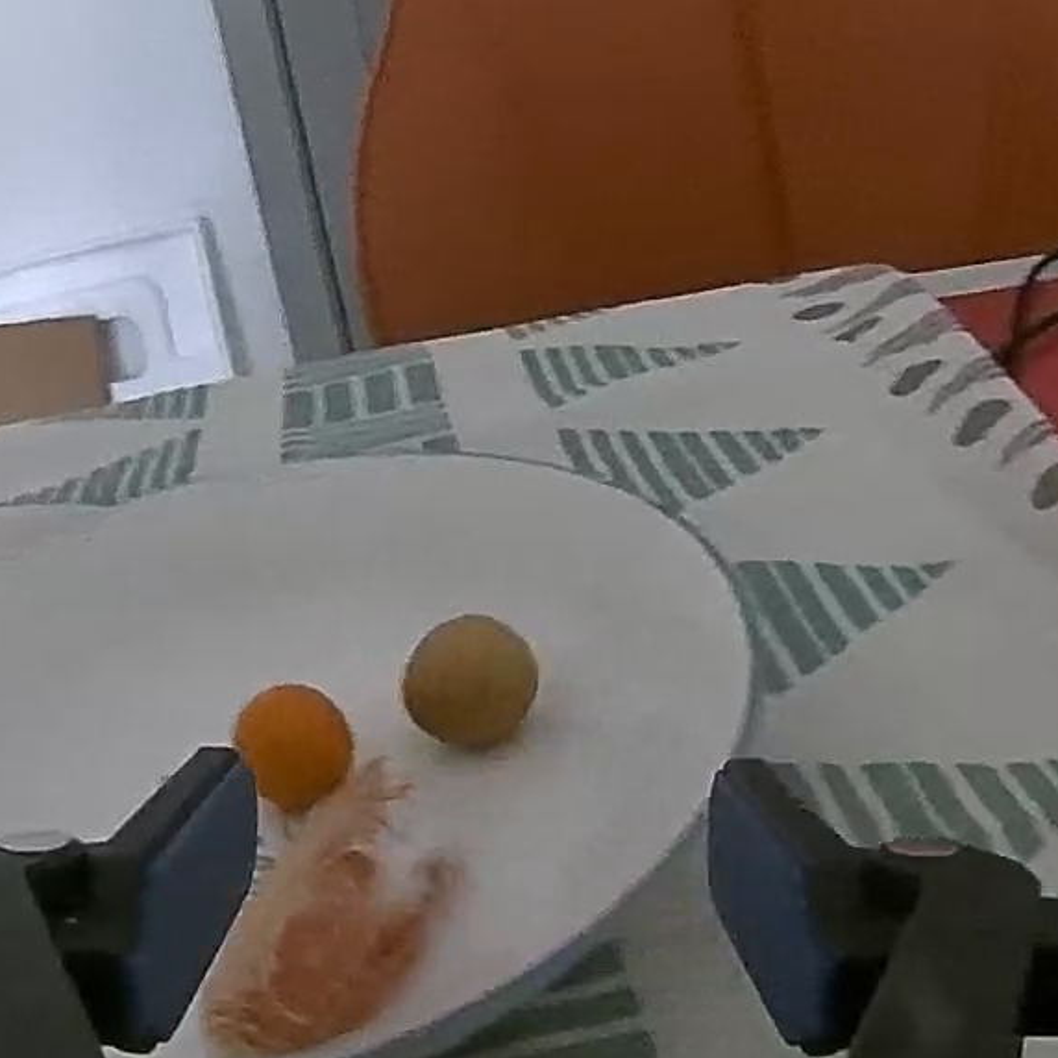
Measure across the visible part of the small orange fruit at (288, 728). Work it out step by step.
Physical size: about 2.4 cm
Edge pixels: (268, 688), (322, 797)
Apparent size = sqrt((322 - 268)^2 + (797 - 688)^2) = 122 px
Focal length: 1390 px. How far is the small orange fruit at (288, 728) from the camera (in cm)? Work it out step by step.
Depth = focal length * physical size / apparent size = 1390 * 2.4 / 122 = 27.3 cm
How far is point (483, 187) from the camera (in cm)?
71.7
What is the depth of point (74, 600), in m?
0.330
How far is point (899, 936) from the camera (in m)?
0.087
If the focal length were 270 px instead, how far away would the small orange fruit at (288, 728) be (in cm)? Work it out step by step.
Depth = focal length * physical size / apparent size = 270 * 2.4 / 122 = 5.3 cm
